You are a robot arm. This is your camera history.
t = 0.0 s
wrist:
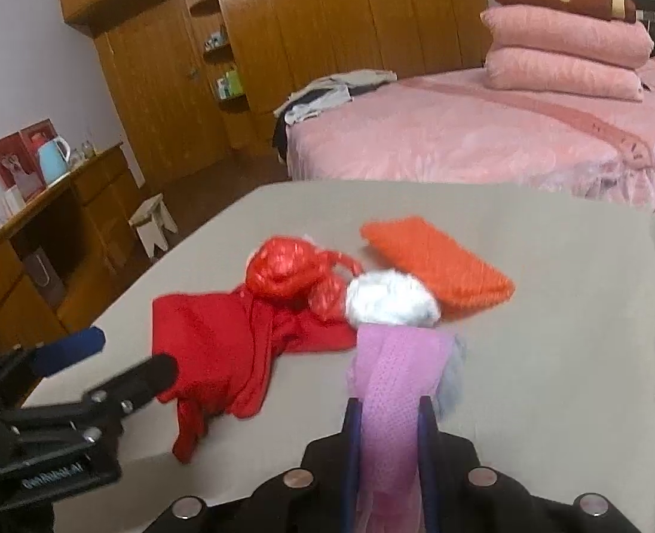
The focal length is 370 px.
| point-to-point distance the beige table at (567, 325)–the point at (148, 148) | 3.946 m |
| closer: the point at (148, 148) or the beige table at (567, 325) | the beige table at (567, 325) |
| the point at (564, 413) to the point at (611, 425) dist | 0.028 m |
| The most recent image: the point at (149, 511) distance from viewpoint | 0.175 m |
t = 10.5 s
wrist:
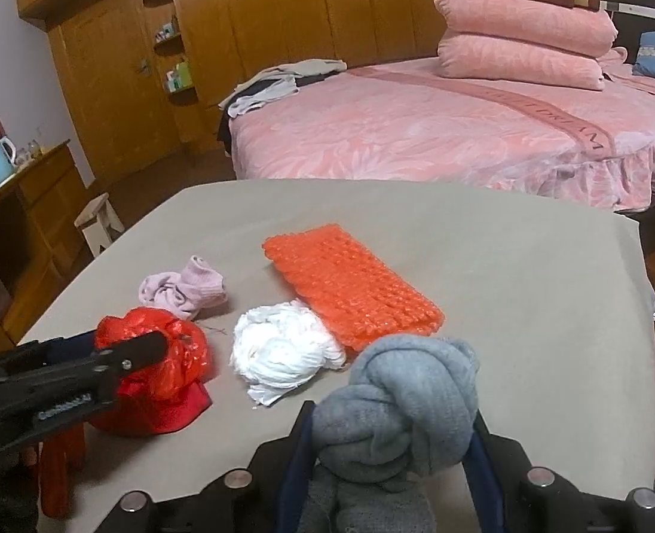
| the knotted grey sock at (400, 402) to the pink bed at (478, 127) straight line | 0.700 m |
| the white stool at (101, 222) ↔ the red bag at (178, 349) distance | 1.948 m |
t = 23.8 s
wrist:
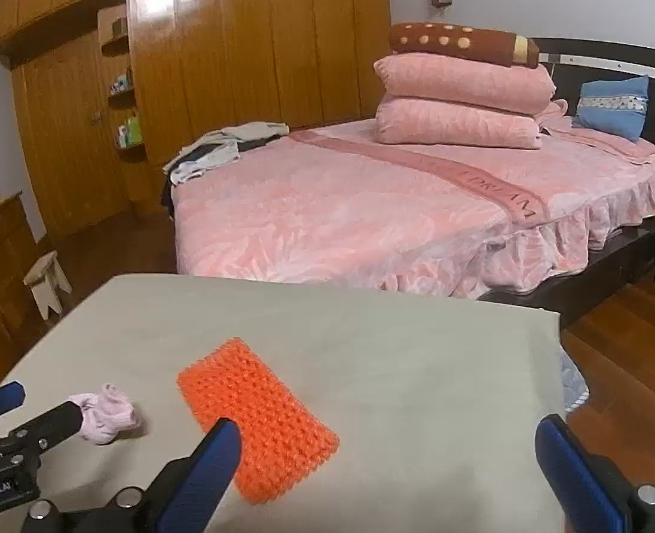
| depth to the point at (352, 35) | 2.924 m |
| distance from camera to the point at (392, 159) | 1.044 m |
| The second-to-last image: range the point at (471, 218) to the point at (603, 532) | 0.270 m |
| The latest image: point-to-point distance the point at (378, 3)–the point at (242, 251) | 3.405 m |
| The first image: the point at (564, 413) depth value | 0.153 m |
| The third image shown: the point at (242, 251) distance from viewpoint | 0.603 m |
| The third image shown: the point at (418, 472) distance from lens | 0.181 m |
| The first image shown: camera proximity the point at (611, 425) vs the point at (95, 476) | the point at (95, 476) |
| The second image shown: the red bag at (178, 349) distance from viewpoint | 0.194 m |
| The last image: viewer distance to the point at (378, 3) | 2.840 m |
